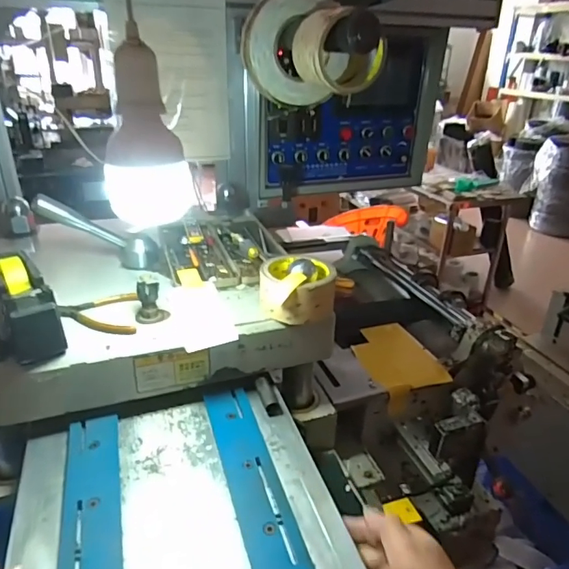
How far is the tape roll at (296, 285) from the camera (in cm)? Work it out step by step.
Edges: (258, 290), (335, 290)
True size ≈ 9.6 cm
Size in the image = 335 − 258 = 77 px
Focal length ≈ 470 px
Distance from the camera = focal length × true size ÷ size in the image = 470 × 9.6 ÷ 77 = 58.6 cm
